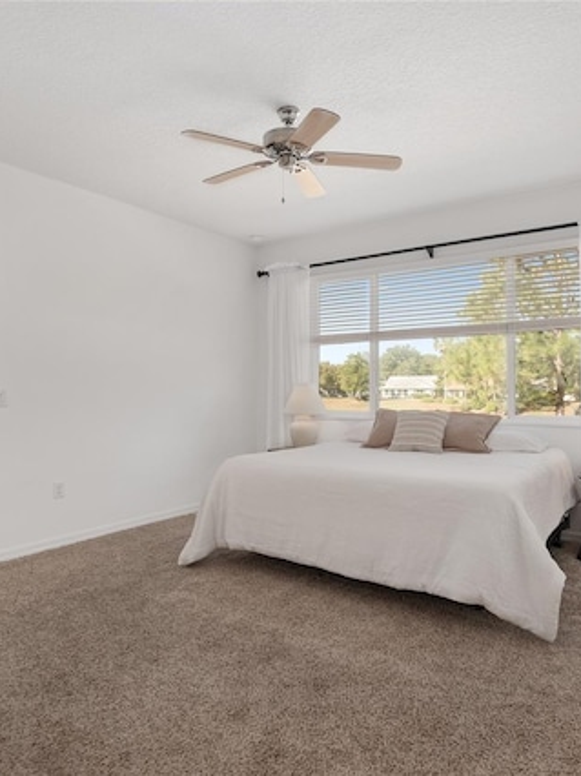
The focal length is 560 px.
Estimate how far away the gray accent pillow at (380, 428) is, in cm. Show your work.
Opposite edges: (390, 409), (374, 448)
Real size ≈ 33.0 cm
Apparent size = sqrt((390 - 374)^2 + (448 - 409)^2) = 42 px
Depth = focal length * real size / apparent size = 560 * 33.0 / 42 = 440.0 cm
